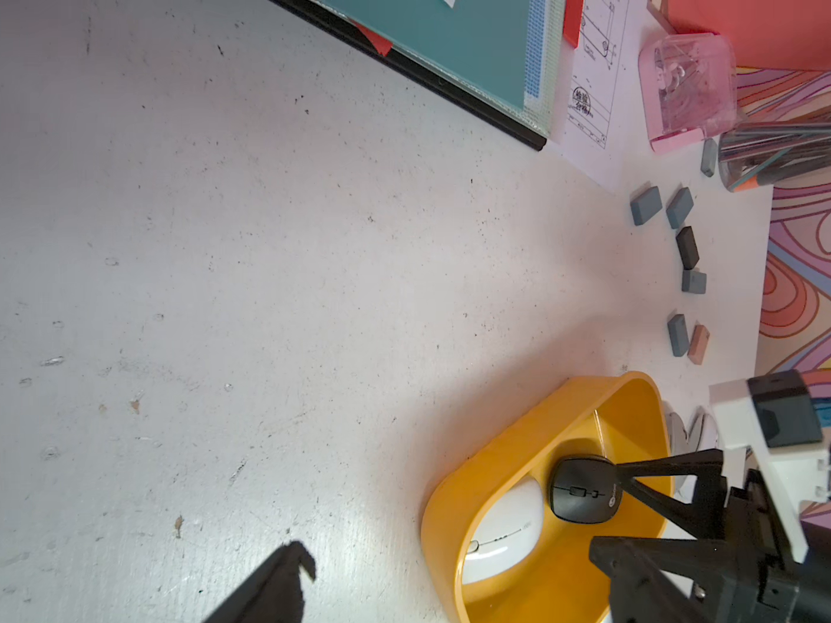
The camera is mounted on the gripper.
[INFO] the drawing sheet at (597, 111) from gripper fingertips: 0.409 m.
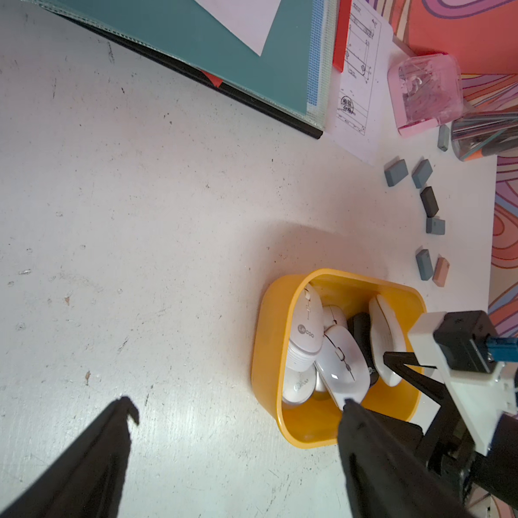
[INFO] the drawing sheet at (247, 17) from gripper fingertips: 0.310 m.
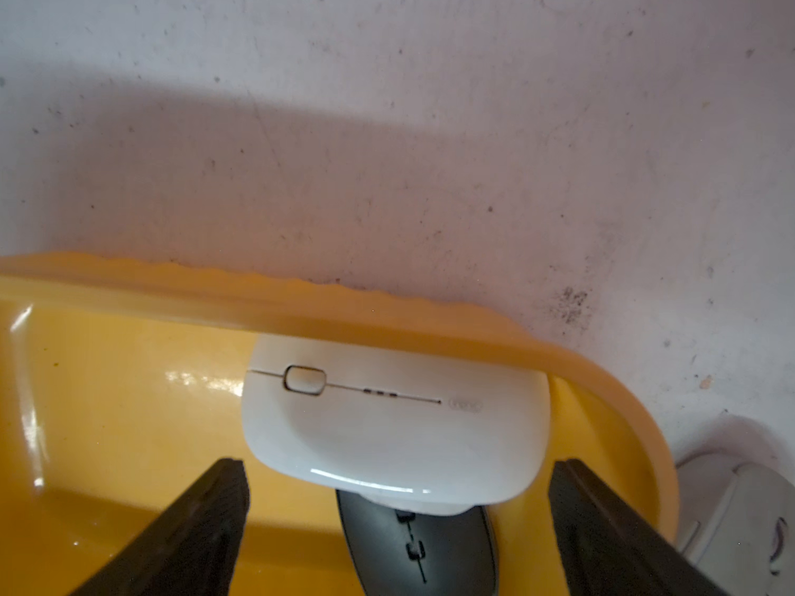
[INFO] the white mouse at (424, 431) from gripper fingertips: 0.013 m.
